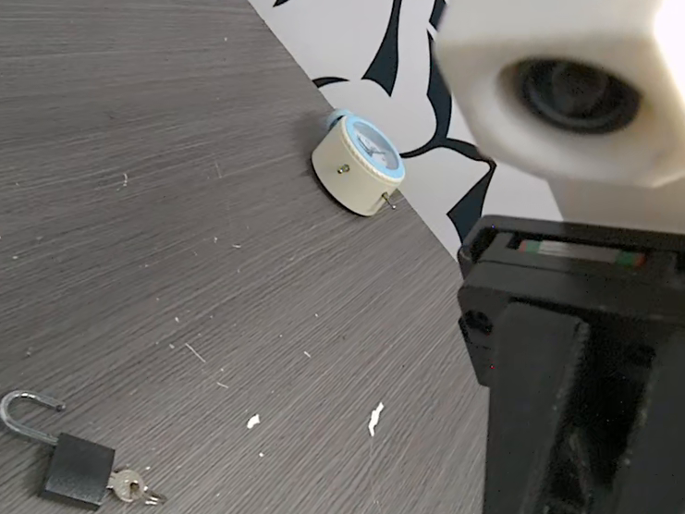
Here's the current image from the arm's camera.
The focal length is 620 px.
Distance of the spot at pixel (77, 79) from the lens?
511 mm
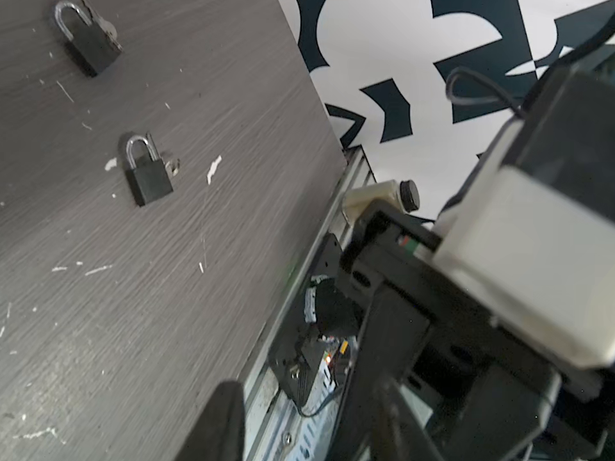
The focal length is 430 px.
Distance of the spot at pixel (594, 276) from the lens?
76 mm
